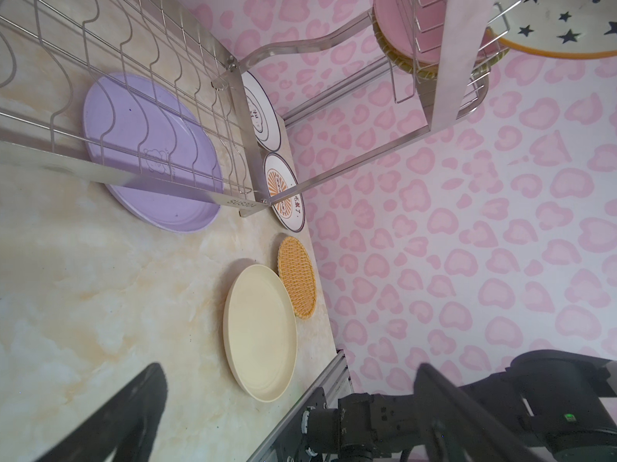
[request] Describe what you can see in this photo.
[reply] A metal dish rack stands on a marbled beige surface, with several plates and round items in, under and around it. Behind it is a wall covered in a pink heart pattern. Dark gripper fingers show at the bottom edge, and part of a black robot arm is at the lower right.
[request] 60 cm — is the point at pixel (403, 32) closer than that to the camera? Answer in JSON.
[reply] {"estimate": true}
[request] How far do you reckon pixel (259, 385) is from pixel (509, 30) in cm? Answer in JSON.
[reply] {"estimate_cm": 49.9}
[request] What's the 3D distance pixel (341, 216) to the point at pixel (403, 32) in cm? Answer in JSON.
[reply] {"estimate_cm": 54.2}
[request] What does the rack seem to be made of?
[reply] Shiny metal
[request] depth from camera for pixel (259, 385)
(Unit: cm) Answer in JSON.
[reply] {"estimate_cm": 39.0}
